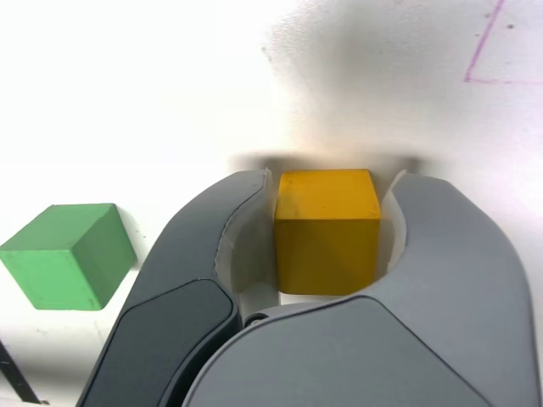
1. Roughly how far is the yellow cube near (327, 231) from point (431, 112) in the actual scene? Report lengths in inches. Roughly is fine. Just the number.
3
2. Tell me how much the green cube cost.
I can't tell what the green cube cost from a photo.
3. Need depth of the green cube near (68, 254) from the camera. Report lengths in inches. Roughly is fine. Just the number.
6
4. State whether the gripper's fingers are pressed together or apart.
The gripper's fingers are apart, with a cube between them.
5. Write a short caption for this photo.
A gray gripper surrounds a yellow cube on a white surface, with a green cube off to the left.
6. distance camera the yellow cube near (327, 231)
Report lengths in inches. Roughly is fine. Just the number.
5
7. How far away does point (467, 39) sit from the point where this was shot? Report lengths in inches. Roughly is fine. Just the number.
5
